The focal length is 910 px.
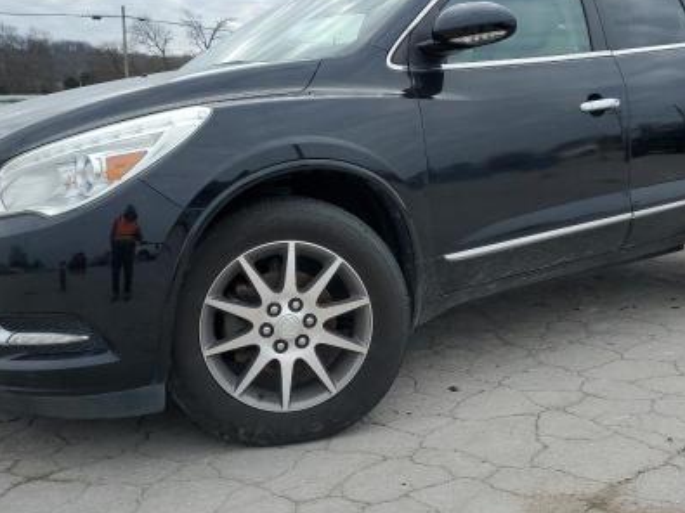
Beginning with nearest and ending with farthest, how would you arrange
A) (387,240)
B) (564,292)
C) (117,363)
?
(117,363)
(387,240)
(564,292)

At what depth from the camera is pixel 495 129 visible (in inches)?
139

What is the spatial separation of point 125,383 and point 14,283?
45 cm

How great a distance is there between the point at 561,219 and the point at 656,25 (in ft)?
4.08

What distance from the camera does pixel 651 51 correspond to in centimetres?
419

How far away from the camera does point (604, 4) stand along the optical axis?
4122 mm

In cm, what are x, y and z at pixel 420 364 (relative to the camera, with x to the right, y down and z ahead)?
(35, 48, 409)

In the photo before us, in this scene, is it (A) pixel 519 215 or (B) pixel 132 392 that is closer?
(B) pixel 132 392

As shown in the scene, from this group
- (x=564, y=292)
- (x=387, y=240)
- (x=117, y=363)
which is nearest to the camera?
(x=117, y=363)

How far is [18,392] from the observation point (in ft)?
9.33

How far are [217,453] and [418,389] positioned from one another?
0.97 metres

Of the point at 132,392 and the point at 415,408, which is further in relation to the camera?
the point at 415,408

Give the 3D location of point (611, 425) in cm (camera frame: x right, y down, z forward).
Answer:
(96, 60, 325)

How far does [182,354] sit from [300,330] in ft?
1.29

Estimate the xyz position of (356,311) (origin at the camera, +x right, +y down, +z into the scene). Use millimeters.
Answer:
(49, 190, 3192)

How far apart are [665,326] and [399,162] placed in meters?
2.02

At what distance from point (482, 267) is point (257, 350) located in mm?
1030

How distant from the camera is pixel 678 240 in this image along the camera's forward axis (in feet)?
14.5

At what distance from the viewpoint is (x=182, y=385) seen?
2.99 m

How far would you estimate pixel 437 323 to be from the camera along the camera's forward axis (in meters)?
4.76

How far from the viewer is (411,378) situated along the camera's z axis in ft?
12.8

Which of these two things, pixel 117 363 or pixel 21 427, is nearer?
pixel 117 363

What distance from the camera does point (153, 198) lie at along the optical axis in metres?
2.82
